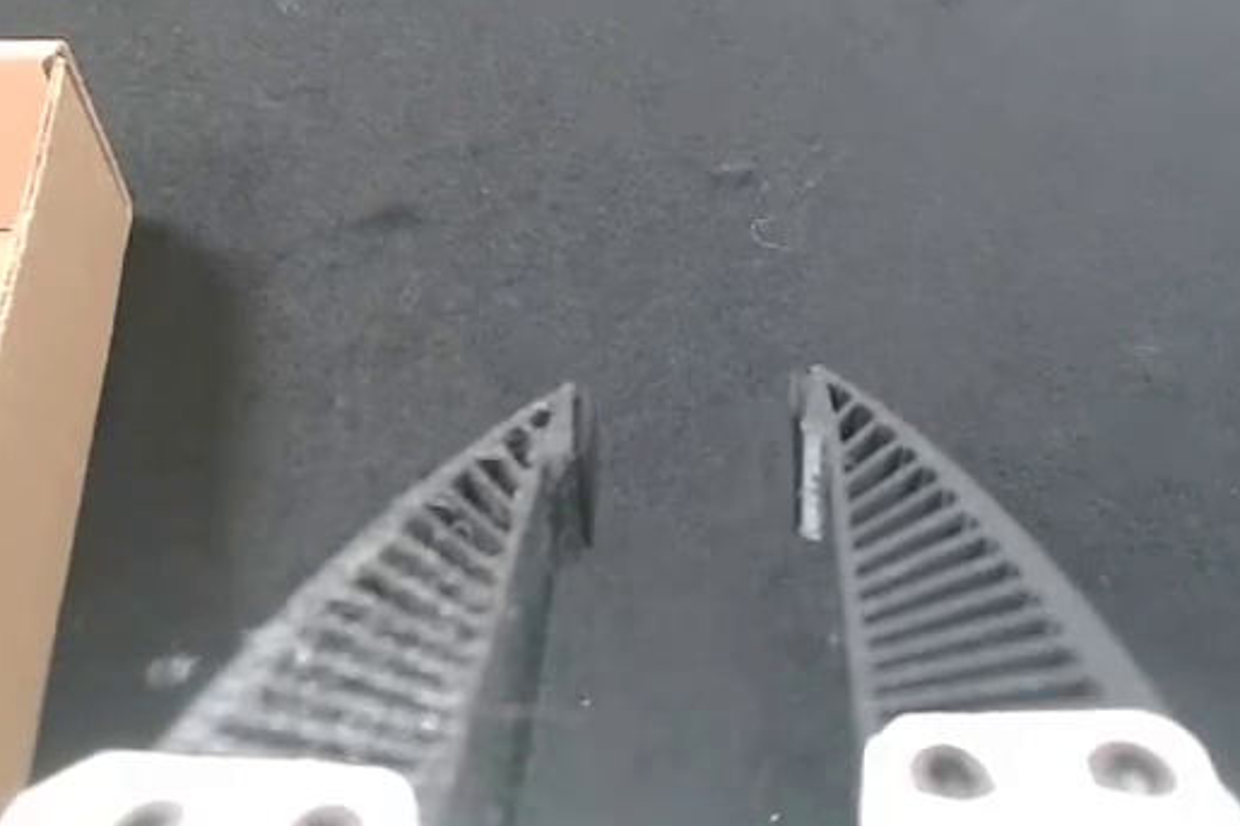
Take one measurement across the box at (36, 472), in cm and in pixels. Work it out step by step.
True size ≈ 12.8 cm
Edges: (36, 42), (36, 750)
Apparent size = 750 - 42 = 708 px
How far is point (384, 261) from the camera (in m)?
0.25
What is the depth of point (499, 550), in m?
0.11
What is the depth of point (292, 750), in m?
0.09
